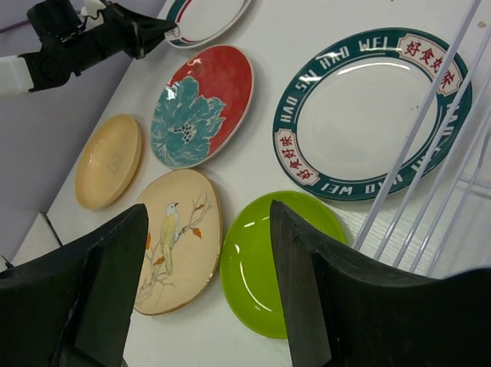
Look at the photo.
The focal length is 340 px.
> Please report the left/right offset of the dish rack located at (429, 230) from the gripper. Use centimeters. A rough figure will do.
Roughly 19 centimeters right.
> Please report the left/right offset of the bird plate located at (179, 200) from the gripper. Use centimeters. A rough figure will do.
Roughly 5 centimeters left.
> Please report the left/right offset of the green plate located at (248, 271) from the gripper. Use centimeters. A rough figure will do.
Roughly 4 centimeters right.
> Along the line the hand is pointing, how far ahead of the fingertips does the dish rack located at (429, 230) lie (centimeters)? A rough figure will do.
6 centimeters along the approach axis.
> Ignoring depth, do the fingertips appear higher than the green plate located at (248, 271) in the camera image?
Yes.
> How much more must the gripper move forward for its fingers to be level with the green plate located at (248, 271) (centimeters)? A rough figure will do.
Around 7 centimeters forward.
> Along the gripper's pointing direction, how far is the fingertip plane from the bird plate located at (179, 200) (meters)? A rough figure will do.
Around 0.20 meters forward.
